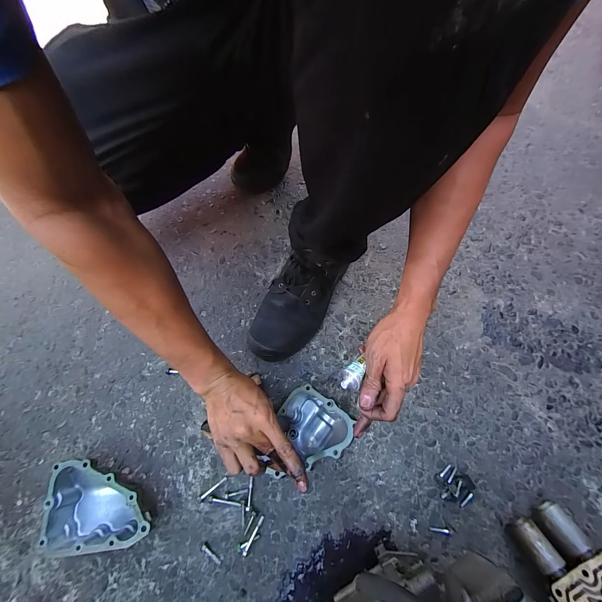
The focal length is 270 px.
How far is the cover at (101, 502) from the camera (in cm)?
40.4
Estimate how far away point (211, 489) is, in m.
0.420
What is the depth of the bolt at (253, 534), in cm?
40.1
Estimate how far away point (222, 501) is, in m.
0.414
